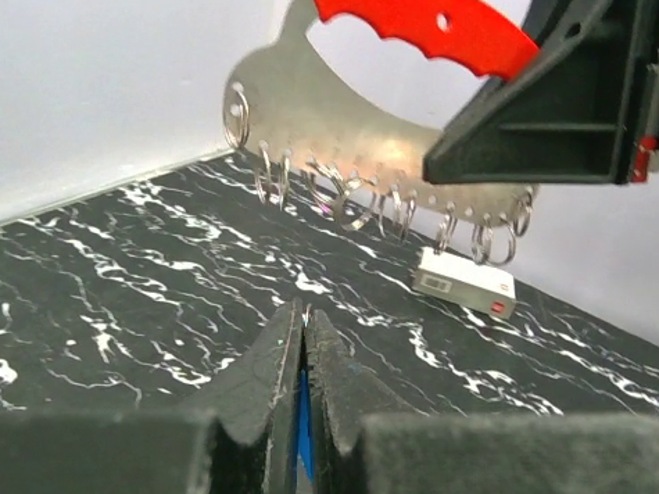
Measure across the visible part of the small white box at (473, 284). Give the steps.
Actual span ~ 11.5 cm
Edge pixels: (418, 267), (514, 298)
Span in the image = sqrt((514 - 418)**2 + (298 - 267)**2) = 101 px
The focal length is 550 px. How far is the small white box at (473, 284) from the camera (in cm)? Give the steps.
Depth = focal length * actual span / span in the image = 550 * 11.5 / 101 = 62.6 cm
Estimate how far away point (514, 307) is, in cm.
66.2
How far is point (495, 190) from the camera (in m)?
0.25
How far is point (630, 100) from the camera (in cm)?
22.4
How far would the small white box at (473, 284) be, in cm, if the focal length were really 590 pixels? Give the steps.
Depth = focal length * actual span / span in the image = 590 * 11.5 / 101 = 67.2 cm
